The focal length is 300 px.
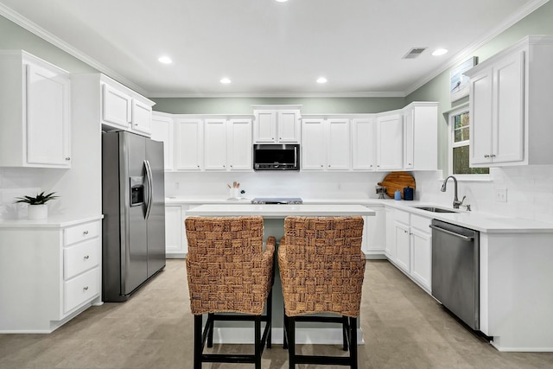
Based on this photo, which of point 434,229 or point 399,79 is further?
point 399,79

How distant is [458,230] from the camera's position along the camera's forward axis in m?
2.54

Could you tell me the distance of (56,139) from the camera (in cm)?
289

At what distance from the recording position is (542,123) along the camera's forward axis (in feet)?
7.29

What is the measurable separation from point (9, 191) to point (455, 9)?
4.37 m

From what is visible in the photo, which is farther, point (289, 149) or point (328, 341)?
point (289, 149)

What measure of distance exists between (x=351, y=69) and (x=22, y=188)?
4.05 metres

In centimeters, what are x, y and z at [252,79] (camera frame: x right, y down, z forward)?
(-36, -160, 454)

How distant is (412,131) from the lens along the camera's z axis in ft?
14.1

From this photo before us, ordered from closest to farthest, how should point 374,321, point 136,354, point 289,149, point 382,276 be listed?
point 136,354 → point 374,321 → point 382,276 → point 289,149

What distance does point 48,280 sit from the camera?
2535 millimetres

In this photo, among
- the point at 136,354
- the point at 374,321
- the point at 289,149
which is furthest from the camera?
the point at 289,149

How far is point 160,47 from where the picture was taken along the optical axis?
3.43 m

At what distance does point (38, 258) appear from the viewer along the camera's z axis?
2.53m

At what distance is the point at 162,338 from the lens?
2432 millimetres

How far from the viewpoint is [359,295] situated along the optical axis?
175 cm

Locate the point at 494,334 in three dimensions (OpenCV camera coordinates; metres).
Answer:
(1.64, 1.13, 2.25)

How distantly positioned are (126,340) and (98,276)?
3.15ft

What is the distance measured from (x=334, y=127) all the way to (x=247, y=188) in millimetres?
1864

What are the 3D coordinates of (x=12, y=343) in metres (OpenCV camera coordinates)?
(-2.07, 1.25, 2.35)

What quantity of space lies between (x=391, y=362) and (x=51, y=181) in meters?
3.54

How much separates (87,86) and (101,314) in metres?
2.28

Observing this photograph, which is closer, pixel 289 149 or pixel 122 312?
pixel 122 312
